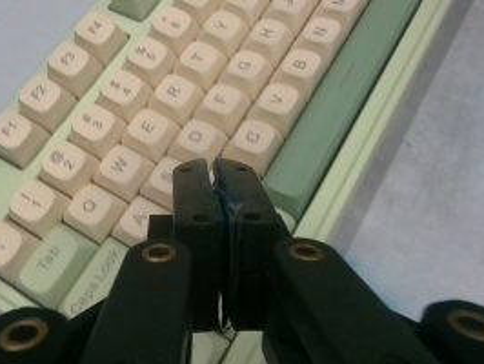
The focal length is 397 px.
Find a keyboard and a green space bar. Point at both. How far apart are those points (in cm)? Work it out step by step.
Keyboard: at (168, 119), depth ≈ 15.3 cm
Green space bar: at (335, 100), depth ≈ 14.6 cm
Gap across the image ≈ 6.3 cm
Depth gap = 15.3 - 14.6 = 0.7 cm
Total distance = √(gap across the image² + depth gap²) = √(6.3² + 0.7²) = 6.3 cm
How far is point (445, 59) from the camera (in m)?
0.179
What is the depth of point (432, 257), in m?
0.148
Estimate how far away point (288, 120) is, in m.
0.148
